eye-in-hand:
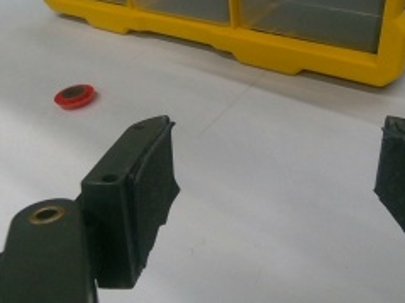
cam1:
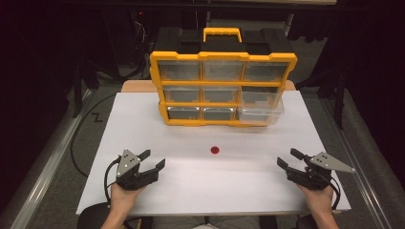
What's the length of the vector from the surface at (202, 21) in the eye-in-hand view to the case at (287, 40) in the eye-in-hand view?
0.082 m
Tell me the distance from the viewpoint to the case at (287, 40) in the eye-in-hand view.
0.268 m
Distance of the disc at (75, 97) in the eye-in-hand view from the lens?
0.284 m
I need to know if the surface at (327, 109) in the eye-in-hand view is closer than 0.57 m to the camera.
yes
